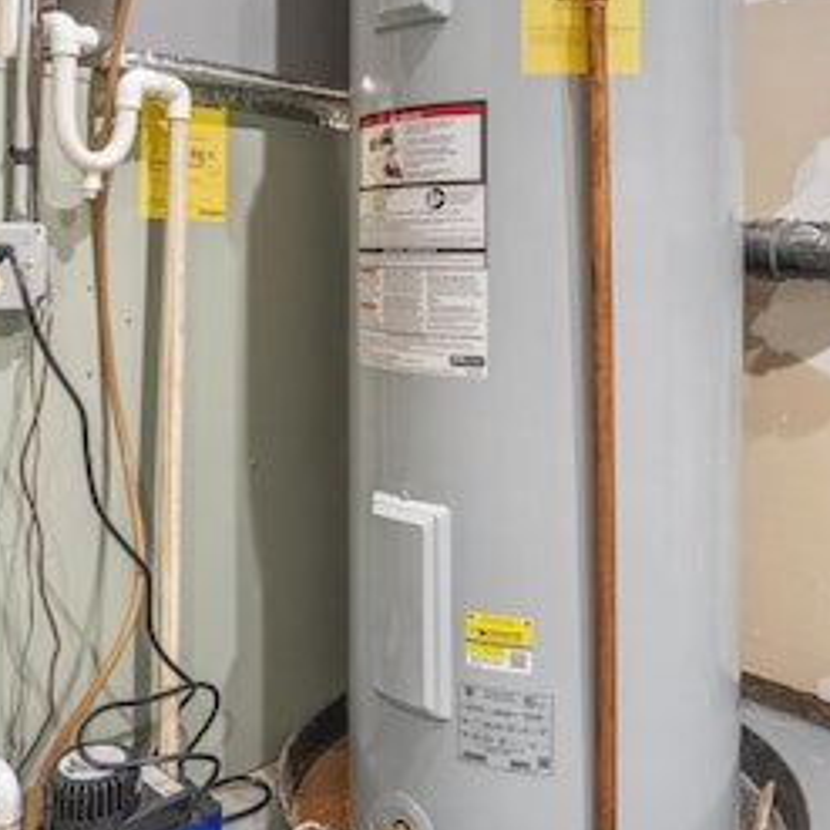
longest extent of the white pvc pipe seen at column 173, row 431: 0.8m
